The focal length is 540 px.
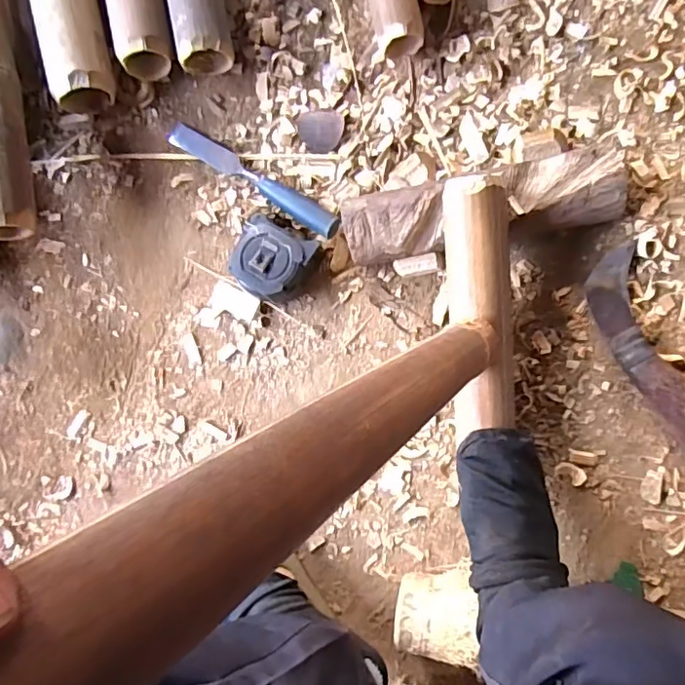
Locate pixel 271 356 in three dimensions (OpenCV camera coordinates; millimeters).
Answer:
(-79, 15, 610)

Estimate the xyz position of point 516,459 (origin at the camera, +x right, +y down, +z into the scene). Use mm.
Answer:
(160, 107, 489)

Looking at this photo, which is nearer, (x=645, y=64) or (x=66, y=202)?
(x=645, y=64)

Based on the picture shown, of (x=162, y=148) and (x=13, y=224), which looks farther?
(x=162, y=148)

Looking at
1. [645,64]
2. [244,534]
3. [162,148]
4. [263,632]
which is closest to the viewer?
[244,534]

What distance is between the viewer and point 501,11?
1.858 feet

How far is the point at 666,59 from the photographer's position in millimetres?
531

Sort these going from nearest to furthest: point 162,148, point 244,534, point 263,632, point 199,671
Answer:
point 244,534 < point 199,671 < point 263,632 < point 162,148

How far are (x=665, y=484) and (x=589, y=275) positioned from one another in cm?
22.4

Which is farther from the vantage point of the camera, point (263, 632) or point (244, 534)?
point (263, 632)

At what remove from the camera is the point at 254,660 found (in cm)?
45.9

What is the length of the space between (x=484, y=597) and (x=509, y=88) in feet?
1.65

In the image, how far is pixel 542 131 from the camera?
0.54 m

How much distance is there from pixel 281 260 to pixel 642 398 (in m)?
0.39

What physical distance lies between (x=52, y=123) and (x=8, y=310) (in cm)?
23.0

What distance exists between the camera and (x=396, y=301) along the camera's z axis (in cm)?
58.7

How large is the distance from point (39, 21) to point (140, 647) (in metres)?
0.66

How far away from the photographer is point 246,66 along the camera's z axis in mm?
617

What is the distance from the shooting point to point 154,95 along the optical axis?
637 mm

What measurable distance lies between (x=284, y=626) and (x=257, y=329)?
0.976 ft

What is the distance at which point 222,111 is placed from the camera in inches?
24.79

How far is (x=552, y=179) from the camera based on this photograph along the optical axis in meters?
0.51

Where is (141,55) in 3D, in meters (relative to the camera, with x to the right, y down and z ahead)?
(-0.214, -0.308, 0.590)
